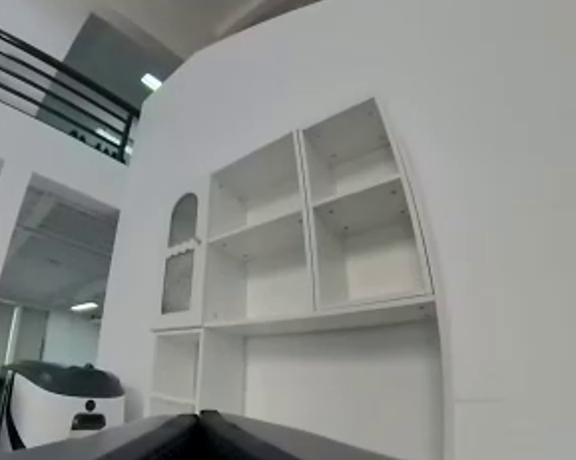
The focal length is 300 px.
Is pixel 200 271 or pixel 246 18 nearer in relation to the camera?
pixel 200 271

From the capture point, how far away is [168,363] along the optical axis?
1.04m

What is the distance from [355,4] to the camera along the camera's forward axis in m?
1.51

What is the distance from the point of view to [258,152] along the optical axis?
112.0cm

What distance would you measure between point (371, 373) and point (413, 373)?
12.0 cm

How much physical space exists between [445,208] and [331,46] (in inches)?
40.43

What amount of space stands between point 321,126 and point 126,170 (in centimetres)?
195.0

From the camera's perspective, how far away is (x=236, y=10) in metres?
4.42

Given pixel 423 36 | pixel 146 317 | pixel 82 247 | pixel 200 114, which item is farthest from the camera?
pixel 82 247

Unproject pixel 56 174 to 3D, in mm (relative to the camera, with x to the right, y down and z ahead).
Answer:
(-1619, -457, 1740)

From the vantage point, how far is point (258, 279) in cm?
118.8

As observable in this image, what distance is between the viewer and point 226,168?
3.882ft

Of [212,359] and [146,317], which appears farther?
[146,317]

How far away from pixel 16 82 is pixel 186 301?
2.56 metres

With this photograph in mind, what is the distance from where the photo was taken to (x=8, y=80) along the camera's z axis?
67.36 inches

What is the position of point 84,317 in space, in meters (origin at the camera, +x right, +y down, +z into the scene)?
(-4.516, 1.965, 5.545)

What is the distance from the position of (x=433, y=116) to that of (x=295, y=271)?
0.74 meters

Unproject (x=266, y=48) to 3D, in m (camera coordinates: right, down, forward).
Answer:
(-0.085, -1.132, 1.790)

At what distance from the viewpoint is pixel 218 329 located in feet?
3.08

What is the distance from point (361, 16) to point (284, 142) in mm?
947

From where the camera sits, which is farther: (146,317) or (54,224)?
(54,224)

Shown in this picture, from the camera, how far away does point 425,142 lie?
1.04m

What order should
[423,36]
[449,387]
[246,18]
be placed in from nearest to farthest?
[449,387] < [423,36] < [246,18]
